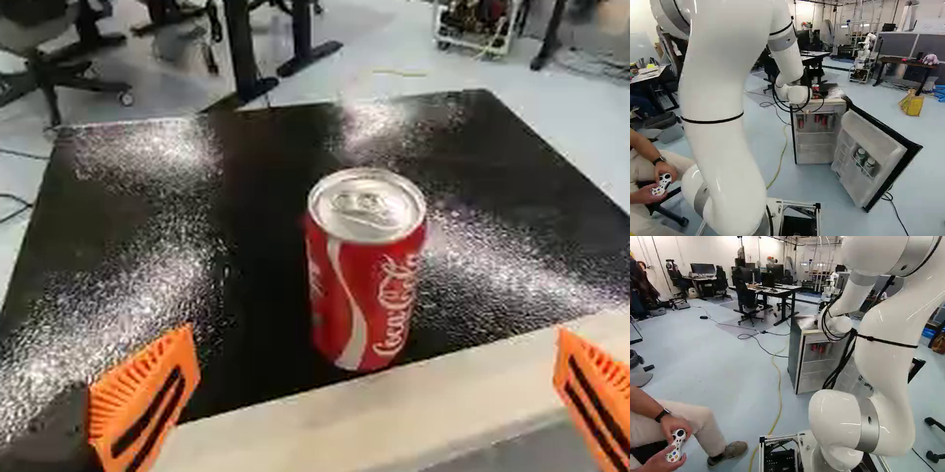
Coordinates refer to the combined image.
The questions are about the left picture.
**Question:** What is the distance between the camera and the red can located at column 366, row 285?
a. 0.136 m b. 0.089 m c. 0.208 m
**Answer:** c. 0.208 m

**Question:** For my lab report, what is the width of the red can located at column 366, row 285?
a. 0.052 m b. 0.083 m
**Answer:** a. 0.052 m

